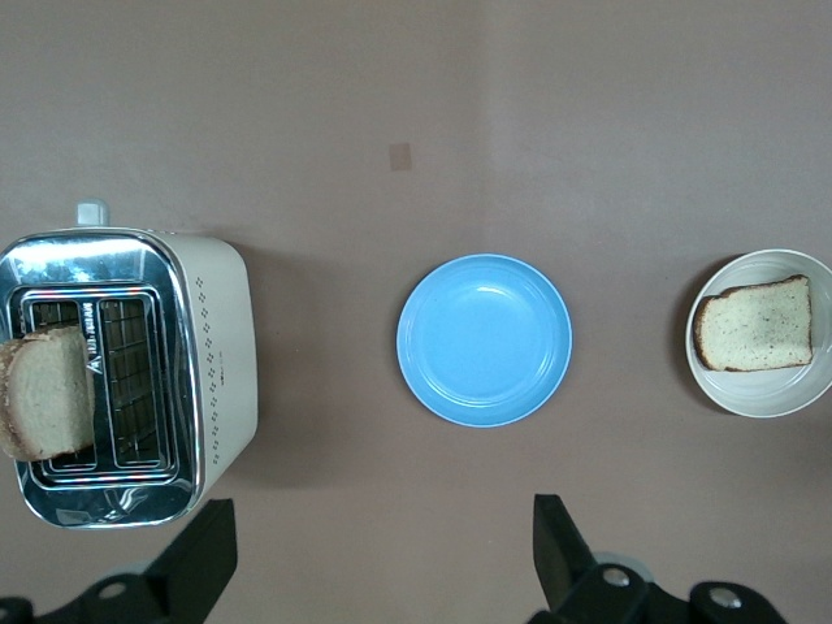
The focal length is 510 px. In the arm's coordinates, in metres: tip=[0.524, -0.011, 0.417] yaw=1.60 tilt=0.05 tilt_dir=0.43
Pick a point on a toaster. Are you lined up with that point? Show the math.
Toaster: pixel (157, 302)
Spot straight below the gripper: (404, 326)
Gap right in the image: about -0.193 m
Gap up in the image: about 0.049 m
Image right, in the arm's axes = (cos(yaw), sin(yaw)) = (cos(1.60), sin(1.60)) = (-0.029, 1.000)
Image up, in the arm's axes = (-sin(yaw), cos(yaw)) = (-1.000, -0.029)
Move = gap right * image right + gap up * image up = -0.193 * (-0.029, 1.000) + 0.049 * (-1.000, -0.029) = (-0.043, -0.194) m
Target = tip + move = (0.524, -0.011) + (-0.043, -0.194) = (0.481, -0.205) m
Distance to move = sqrt((-0.043)^2 + (-0.194)^2) = 0.199 m
Lined up (within 0.02 m)? 0.199 >= 0.02, so no
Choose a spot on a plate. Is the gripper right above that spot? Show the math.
Plate: pixel (484, 338)
Spot straight below the gripper: (404, 326)
Gap right in the image: about 0.090 m
Gap up in the image: about -0.019 m
Image right, in the arm's axes = (cos(yaw), sin(yaw)) = (cos(1.60), sin(1.60)) = (-0.029, 1.000)
Image up, in the arm's axes = (-sin(yaw), cos(yaw)) = (-1.000, -0.029)
Move = gap right * image right + gap up * image up = 0.090 * (-0.029, 1.000) + (-0.019) * (-1.000, -0.029) = (0.016, 0.091) m
Target = tip + move = (0.524, -0.011) + (0.016, 0.091) = (0.540, 0.080) m
Distance to move = sqrt(0.016^2 + 0.091^2) = 0.092 m
Lined up (within 0.02 m)? 0.092 >= 0.02, so no
